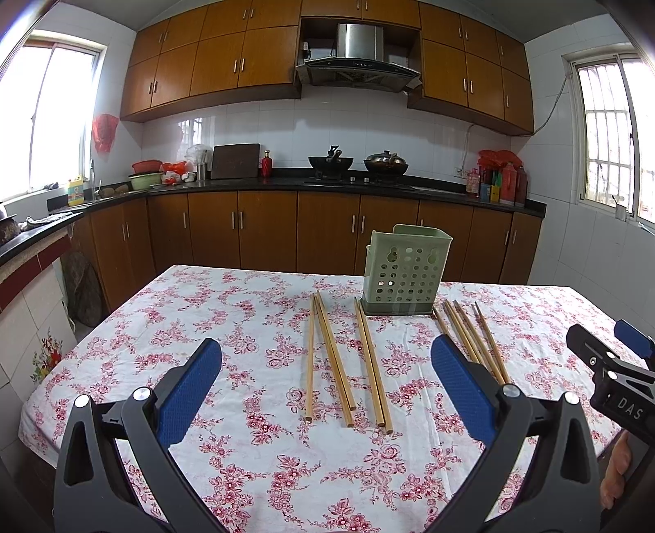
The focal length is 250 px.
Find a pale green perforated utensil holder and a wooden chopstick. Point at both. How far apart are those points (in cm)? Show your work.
Pale green perforated utensil holder: pixel (405, 261), depth ≈ 37.9 cm
Wooden chopstick: pixel (358, 311), depth ≈ 41.5 cm
Gap across the image ≈ 10.8 cm
Depth gap = 41.5 - 37.9 = 3.6 cm
Total distance = sqrt(gap across the image^2 + depth gap^2) = sqrt(10.8^2 + 3.6^2) = 11.4 cm
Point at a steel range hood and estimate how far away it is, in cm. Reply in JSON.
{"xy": [360, 65], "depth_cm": 126.9}
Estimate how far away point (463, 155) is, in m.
1.85
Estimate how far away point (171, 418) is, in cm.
6.1
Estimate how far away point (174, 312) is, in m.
0.36
